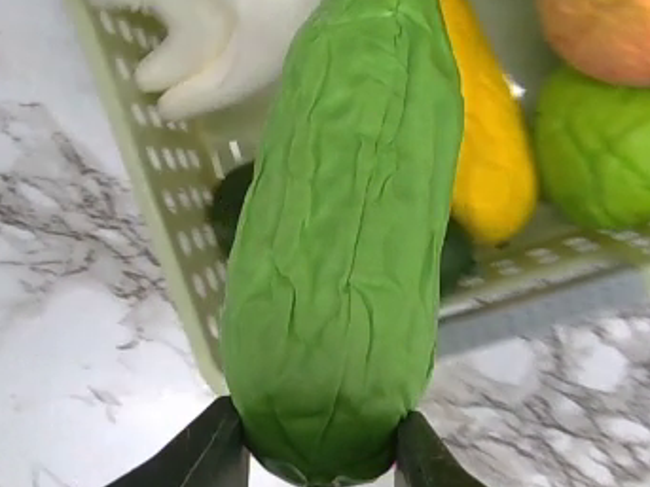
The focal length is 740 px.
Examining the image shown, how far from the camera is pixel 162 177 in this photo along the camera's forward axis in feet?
0.820

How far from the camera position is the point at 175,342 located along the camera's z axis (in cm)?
32.9

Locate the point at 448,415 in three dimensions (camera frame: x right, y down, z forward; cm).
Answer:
(5.5, 7.7, 32.3)

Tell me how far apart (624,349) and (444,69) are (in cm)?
21.1

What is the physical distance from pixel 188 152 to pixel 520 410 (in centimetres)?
17.7

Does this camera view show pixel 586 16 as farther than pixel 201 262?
No

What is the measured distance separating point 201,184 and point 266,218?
0.148 metres

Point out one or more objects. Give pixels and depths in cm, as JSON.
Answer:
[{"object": "light green slotted basket", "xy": [628, 247], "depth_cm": 25.7}, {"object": "wrinkled green toy cucumber", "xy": [345, 209], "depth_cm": 13.6}]

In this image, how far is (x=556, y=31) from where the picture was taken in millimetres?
230

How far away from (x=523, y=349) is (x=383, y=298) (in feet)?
0.673

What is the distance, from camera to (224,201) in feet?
0.906

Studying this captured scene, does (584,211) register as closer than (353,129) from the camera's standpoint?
No

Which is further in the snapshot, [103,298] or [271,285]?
[103,298]

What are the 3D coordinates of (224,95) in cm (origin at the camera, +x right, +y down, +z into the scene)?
(-3.3, -4.7, 25.0)

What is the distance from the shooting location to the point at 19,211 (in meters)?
0.328

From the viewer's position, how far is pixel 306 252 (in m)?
0.134

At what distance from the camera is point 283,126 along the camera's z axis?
14.7 cm

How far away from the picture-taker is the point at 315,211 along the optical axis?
5.36 inches
